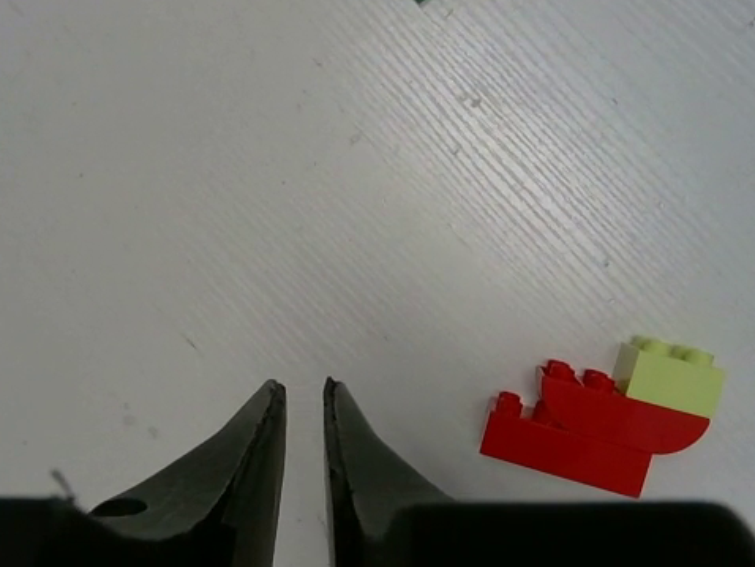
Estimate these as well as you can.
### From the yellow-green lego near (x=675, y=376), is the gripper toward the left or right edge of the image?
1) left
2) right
1

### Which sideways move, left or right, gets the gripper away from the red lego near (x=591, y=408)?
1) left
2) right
1

